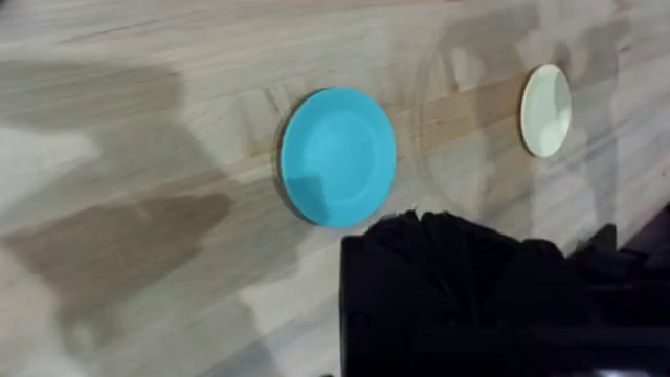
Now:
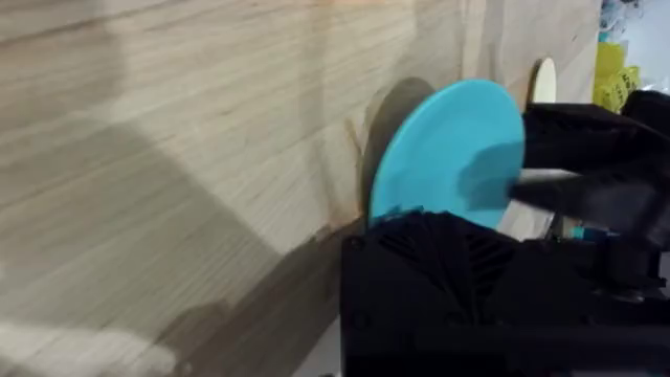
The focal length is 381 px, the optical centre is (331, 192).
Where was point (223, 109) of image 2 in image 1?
[172, 72]
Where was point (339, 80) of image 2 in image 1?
[258, 64]
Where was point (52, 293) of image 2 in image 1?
[82, 136]
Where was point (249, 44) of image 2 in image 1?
[190, 42]
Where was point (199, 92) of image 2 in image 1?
[158, 63]
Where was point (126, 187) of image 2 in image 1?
[117, 100]
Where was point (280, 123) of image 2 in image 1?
[209, 83]
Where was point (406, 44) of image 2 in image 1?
[326, 45]
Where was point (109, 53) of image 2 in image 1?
[114, 43]
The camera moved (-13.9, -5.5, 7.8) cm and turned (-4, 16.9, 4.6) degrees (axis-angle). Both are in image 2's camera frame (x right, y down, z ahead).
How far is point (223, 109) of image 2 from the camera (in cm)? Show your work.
In image 1: (172, 72)
Lens distortion: small
With the camera's turn undone = (172, 72) rotated by (4, -16.9, -4.6) degrees = (-5, 35)
Parallax in x = -5 - 223 = -228 px
Pixels from centre = -5 - 331 = -336 px
Depth = (focal length * move right - pixels from centre * move ahead) / parallax = (381 * (-13.9) - (-336) * 7.8) / (-228) = (-5295.9 - (-2620.8)) / (-228) = -2675.1 / (-228) = 11.7 cm
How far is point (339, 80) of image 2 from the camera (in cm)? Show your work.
In image 1: (258, 64)
Lens distortion: small
With the camera's turn undone = (258, 64) rotated by (4, -16.9, -4.6) degrees = (113, 29)
Parallax in x = 113 - 339 = -226 px
Pixels from centre = 113 - 331 = -218 px
Depth = (focal length * move right - pixels from centre * move ahead) / parallax = (381 * (-13.9) - (-218) * 7.8) / (-226) = (-5295.9 - (-1700.4)) / (-226) = -3595.5 / (-226) = 15.9 cm
